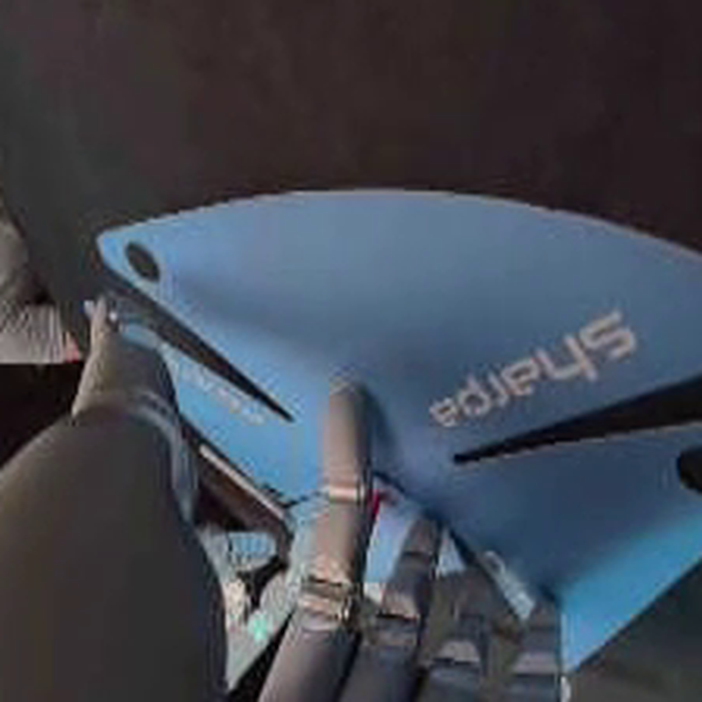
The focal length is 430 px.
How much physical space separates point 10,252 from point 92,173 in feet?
2.672

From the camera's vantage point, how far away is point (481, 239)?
0.085 m

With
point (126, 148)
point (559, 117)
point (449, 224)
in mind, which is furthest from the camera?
point (126, 148)

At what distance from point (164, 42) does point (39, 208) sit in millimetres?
184

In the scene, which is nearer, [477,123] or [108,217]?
[477,123]

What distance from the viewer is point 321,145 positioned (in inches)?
3.72

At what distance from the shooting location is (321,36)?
77 millimetres

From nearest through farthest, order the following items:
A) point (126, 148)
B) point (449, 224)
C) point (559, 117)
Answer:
point (559, 117) < point (449, 224) < point (126, 148)

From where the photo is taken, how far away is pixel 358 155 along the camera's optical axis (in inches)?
3.57

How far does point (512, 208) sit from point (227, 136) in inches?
2.77

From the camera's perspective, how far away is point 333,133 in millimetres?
91

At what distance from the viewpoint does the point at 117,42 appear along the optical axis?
0.100m

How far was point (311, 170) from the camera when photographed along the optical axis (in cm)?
10.0

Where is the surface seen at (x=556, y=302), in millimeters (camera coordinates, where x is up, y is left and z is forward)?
(9, -40, 82)

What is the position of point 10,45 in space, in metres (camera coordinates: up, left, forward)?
(0.105, 0.117, 0.119)

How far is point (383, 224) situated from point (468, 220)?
19 millimetres

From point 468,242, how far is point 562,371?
0.095 feet

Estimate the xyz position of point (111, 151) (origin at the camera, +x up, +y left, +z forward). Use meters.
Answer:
(0.064, 0.083, 0.138)

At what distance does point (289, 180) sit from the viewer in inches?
4.14

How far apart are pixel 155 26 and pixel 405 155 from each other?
0.066 metres

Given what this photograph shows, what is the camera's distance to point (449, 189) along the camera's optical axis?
0.276ft

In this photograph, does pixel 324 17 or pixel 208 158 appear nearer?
pixel 324 17

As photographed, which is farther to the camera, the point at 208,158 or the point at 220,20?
the point at 208,158
